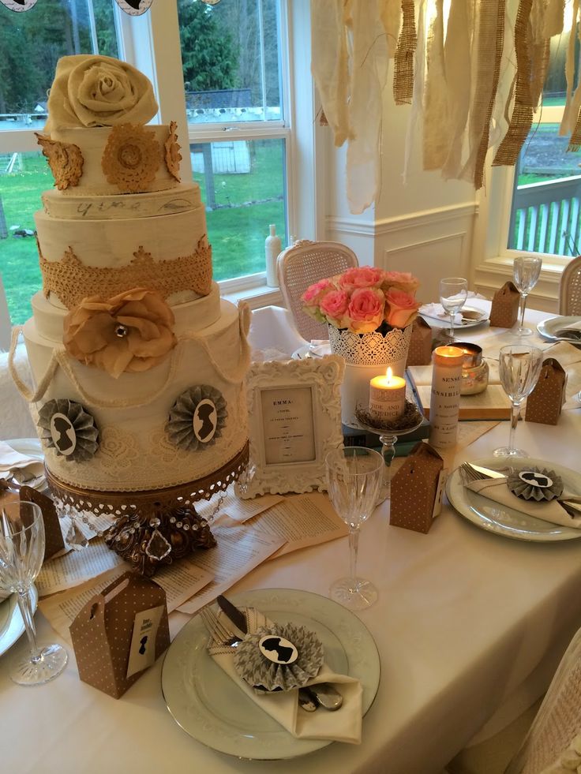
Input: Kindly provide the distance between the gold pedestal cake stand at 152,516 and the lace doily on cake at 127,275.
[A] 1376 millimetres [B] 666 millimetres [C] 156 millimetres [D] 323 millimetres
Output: D
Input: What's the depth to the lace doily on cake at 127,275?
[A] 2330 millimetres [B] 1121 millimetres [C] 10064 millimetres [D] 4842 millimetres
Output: B
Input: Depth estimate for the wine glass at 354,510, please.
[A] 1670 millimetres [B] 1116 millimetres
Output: B
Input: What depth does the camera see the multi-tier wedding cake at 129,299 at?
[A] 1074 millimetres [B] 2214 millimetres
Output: A
